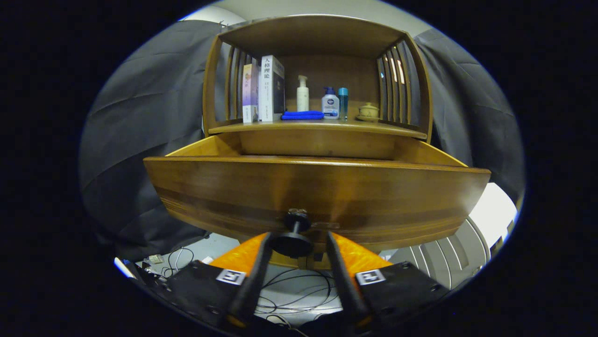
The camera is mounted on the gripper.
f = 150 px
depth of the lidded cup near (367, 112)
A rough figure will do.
approximately 46 cm

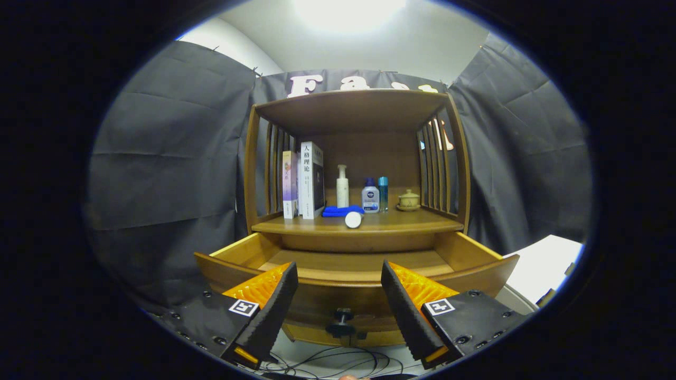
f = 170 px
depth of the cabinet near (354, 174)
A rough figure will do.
approximately 66 cm

